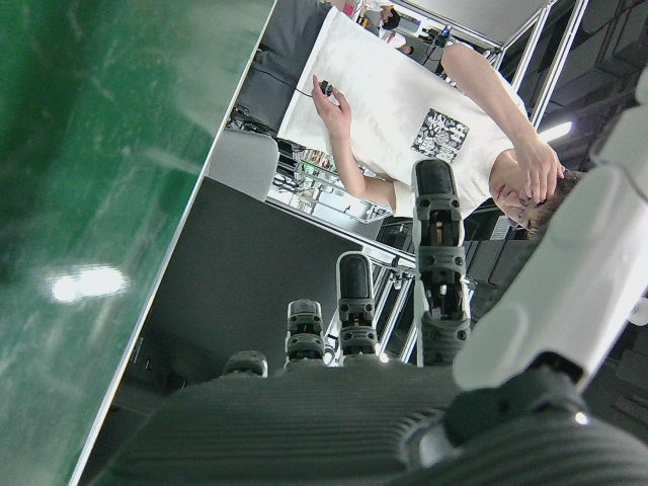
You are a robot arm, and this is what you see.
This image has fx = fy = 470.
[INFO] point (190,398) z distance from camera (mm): 84
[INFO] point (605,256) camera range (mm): 70
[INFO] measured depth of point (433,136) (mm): 1446
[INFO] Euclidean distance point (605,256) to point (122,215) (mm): 144
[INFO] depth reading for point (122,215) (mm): 160
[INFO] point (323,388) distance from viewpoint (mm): 89
